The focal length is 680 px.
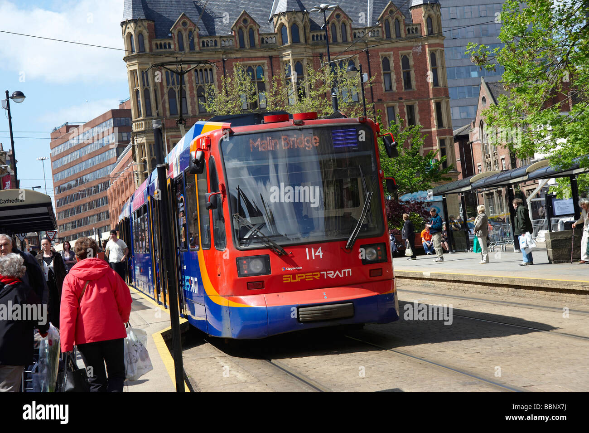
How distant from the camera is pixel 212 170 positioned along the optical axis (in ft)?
29.3

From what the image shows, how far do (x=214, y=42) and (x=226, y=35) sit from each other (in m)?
1.34

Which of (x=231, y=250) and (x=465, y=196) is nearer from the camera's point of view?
(x=231, y=250)

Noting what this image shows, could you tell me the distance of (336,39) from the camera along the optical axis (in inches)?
2317

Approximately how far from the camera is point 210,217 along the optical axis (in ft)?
30.0

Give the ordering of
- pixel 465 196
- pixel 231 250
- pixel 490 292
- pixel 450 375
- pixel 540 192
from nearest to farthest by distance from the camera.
pixel 450 375
pixel 231 250
pixel 490 292
pixel 540 192
pixel 465 196

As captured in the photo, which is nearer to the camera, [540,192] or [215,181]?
[215,181]

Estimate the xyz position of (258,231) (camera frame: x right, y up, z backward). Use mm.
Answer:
(-461, -197, -8703)

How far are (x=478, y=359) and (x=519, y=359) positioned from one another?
44 cm

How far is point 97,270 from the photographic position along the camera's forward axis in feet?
19.3

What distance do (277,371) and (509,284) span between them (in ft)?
24.9

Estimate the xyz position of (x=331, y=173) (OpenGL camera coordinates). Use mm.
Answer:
(495, 564, -8992)

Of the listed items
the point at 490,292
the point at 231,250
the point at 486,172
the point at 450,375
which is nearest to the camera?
the point at 450,375

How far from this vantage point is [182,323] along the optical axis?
11.3 m

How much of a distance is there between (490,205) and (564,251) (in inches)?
1933

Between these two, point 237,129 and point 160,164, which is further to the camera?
point 237,129

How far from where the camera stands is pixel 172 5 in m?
58.1

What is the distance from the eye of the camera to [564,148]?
1535 cm

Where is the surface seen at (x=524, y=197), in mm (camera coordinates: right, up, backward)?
(16795, 1354, -49531)

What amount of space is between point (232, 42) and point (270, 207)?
166ft

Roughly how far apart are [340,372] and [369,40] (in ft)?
179

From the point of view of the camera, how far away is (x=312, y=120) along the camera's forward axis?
931cm

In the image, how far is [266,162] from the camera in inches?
352
